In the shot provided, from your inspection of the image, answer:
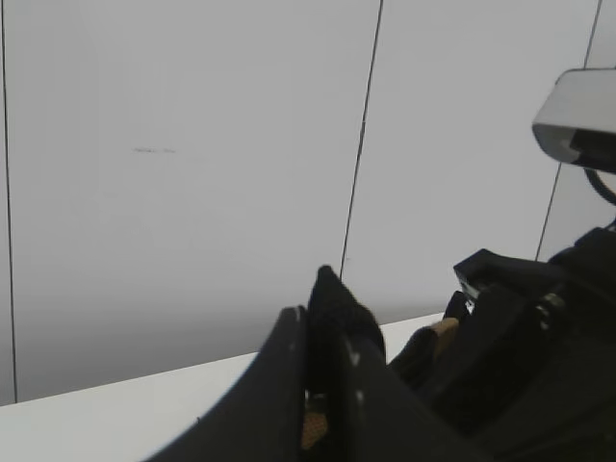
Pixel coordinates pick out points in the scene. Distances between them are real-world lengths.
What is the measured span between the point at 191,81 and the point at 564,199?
0.616 metres

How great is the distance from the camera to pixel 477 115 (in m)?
0.646

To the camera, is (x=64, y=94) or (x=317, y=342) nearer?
(x=317, y=342)

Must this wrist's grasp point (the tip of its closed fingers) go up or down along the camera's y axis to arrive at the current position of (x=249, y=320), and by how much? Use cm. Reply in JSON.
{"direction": "down", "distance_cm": 9.6}

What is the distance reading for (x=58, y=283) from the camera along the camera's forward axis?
0.482 metres

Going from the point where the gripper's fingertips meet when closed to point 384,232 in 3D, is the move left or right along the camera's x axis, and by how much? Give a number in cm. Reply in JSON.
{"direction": "right", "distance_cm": 9.8}

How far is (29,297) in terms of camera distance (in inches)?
18.68

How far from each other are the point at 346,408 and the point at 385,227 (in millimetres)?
574

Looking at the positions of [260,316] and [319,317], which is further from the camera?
[260,316]

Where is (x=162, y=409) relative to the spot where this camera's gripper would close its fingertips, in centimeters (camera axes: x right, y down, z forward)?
(-14.2, 14.8, 32.7)

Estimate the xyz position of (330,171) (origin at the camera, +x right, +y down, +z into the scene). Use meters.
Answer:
(0.024, -0.056, 0.577)

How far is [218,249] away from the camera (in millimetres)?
545

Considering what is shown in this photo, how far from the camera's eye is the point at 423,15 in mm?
566

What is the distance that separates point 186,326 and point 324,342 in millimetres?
493

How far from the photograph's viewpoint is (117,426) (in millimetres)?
419

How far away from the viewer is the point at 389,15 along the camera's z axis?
21.54 inches

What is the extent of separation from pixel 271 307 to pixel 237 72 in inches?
11.30

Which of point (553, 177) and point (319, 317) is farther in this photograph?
point (553, 177)

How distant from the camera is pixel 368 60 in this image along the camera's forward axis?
55.3 cm

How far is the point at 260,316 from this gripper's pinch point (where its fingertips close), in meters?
0.489

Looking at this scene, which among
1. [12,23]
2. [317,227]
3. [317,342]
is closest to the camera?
[317,342]

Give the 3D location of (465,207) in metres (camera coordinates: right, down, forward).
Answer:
(0.225, -0.015, 0.689)

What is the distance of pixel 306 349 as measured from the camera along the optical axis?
9.6 cm

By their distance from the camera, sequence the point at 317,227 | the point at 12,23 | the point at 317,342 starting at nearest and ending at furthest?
the point at 317,342 → the point at 12,23 → the point at 317,227

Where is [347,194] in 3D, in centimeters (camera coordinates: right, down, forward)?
(4.7, -2.9, 59.7)

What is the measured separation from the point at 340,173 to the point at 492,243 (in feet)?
1.004

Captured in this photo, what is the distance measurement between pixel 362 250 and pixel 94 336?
337 millimetres
